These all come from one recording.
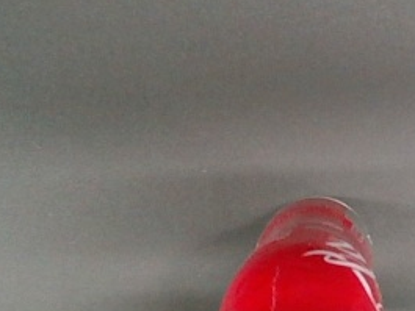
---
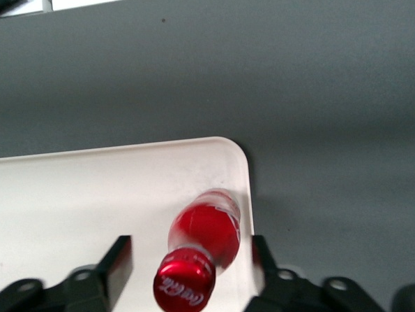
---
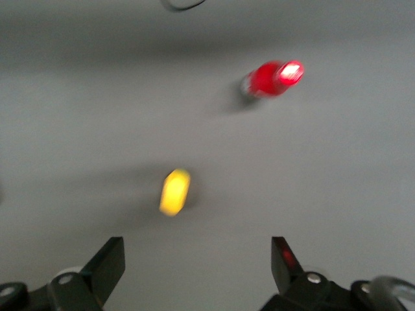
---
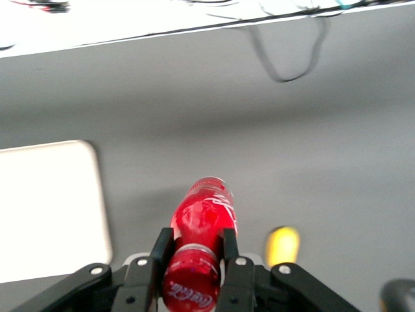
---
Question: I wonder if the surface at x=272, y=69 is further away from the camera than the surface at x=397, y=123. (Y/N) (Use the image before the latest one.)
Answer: N

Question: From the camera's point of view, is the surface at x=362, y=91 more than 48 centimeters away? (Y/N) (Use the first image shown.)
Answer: N

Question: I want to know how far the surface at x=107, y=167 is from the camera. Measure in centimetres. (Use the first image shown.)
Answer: 28

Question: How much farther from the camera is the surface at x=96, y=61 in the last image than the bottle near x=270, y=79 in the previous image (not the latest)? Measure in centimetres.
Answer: 15

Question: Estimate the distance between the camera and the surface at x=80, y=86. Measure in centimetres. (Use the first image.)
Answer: 28

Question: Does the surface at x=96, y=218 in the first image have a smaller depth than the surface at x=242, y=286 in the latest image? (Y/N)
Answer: N

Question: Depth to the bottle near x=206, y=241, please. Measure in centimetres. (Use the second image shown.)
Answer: 17

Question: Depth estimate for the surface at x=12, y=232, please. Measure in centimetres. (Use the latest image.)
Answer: 48

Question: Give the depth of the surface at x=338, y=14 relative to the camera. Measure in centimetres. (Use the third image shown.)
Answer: 44

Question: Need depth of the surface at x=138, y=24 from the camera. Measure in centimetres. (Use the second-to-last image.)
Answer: 41

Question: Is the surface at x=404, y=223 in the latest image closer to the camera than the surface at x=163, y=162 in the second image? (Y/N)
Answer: N

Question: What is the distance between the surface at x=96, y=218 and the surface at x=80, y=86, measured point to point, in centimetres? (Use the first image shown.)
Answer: 6

